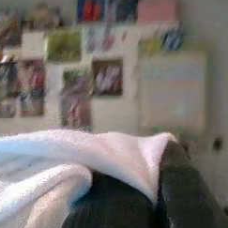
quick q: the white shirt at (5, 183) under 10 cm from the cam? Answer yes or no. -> yes
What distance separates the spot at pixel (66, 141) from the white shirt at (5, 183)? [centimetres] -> 1.5
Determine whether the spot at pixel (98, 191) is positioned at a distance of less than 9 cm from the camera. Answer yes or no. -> yes
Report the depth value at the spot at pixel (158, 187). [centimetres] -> 7.2
